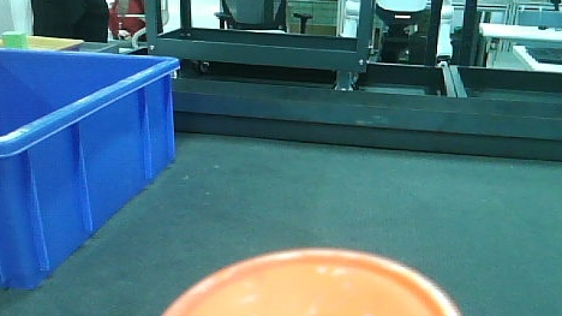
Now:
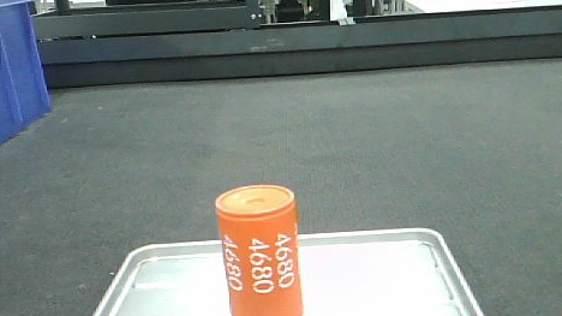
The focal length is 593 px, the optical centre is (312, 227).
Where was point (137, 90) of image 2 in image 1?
[249, 147]
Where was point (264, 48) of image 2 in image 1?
[369, 123]
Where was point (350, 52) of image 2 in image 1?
[449, 136]
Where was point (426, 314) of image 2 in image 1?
out of view
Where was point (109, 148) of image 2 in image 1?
[223, 220]
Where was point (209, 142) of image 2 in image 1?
[309, 228]
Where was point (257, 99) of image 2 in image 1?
[356, 177]
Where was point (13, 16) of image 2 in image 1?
[158, 87]
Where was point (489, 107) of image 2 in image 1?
out of view
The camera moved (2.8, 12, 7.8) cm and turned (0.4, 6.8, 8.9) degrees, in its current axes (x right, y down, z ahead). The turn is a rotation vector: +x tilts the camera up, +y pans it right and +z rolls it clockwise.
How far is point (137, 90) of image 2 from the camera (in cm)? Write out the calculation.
In image 1: (249, 147)
Lens distortion: small
Without the rotation = (249, 147) rotated by (-0.4, -6.8, -8.9) degrees = (165, 166)
Disparity in y = 166 − 90 = 76 px
Pixels from centre = 166 − 227 = -61 px
Depth = (focal length × move down − pixels from centre × move ahead) / disparity = (593 × 12 − (-61) × 7.8) / 76 = (7116 − (-475.8)) / 76 = 7591.8 / 76 = 99.9 cm
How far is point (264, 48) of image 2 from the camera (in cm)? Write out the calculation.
In image 1: (369, 123)
Lens distortion: small
Without the rotation = (369, 123) rotated by (-0.4, -6.8, -8.9) degrees = (282, 125)
Disparity in y = 125 − 48 = 77 px
Pixels from centre = 125 − 227 = -102 px
Depth = (focal length × move down − pixels from centre × move ahead) / disparity = (593 × 12 − (-102) × 7.8) / 77 = (7116 − (-795.6)) / 77 = 7911.6 / 77 = 102.7 cm
